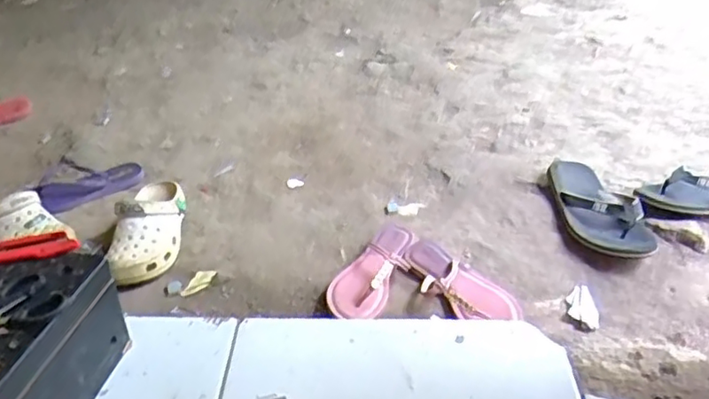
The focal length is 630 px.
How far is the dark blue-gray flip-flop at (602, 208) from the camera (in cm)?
108.2
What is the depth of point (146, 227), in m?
1.016
